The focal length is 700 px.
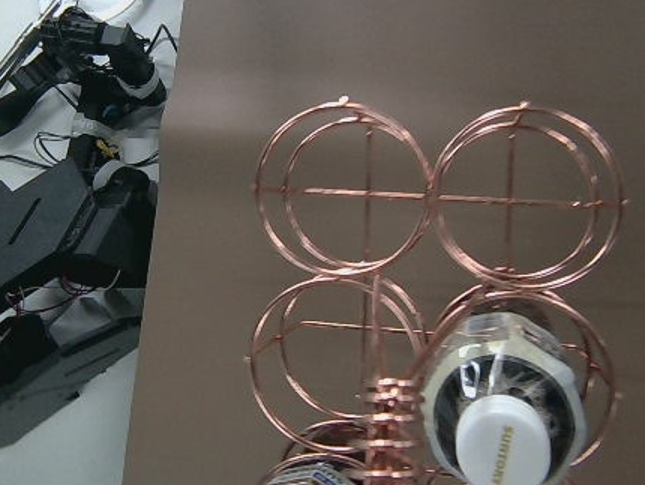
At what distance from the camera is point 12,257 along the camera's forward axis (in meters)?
0.595

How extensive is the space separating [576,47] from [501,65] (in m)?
0.055

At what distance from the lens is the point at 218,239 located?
0.593 meters

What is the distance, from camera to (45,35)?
634 millimetres

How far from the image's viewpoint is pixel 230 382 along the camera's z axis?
58.3cm

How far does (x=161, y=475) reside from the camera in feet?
1.953

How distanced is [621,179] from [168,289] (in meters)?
0.372

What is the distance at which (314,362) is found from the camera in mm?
563

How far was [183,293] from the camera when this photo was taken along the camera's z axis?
0.599m

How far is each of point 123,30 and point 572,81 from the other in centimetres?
38.9

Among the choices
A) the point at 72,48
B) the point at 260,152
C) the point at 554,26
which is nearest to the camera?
the point at 554,26

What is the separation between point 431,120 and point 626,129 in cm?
14.2

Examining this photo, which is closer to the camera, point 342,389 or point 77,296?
point 342,389

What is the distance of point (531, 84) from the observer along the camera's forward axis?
20.79 inches

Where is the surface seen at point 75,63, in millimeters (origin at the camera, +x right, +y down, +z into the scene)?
(-242, -175, 675)

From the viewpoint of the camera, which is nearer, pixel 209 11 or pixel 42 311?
pixel 209 11

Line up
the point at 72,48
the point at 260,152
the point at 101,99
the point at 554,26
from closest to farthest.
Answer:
the point at 554,26 → the point at 260,152 → the point at 72,48 → the point at 101,99

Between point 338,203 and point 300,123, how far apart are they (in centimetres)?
7.5

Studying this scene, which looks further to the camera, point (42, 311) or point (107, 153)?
point (107, 153)

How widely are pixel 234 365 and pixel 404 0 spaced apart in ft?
1.081

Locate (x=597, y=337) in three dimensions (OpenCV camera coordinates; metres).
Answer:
(0.195, 0.067, 0.501)

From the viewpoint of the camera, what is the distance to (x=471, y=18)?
21.40 inches

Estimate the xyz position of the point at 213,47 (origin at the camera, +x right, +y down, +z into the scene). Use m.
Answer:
(-0.095, -0.171, 0.604)
